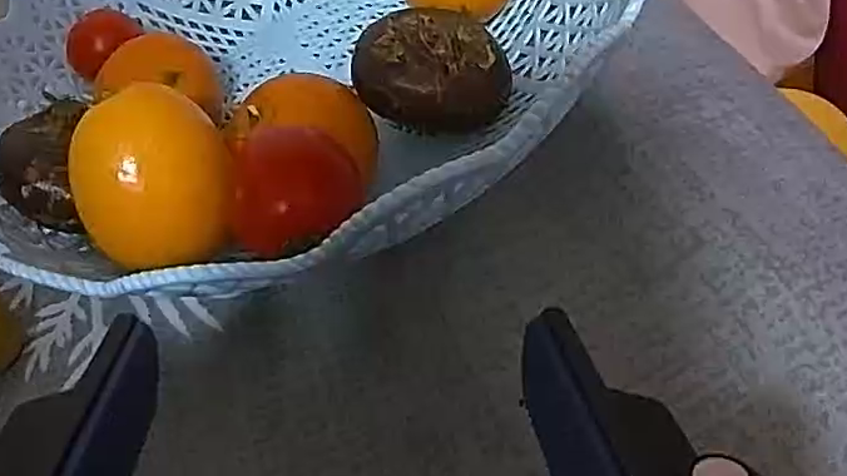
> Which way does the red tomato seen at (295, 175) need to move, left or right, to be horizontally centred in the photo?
Right.
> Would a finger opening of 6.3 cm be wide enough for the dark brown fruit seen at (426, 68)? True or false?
True.
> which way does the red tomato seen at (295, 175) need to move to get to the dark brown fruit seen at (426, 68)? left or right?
Right.
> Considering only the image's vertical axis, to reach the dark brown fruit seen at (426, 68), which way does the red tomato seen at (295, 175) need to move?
Up.
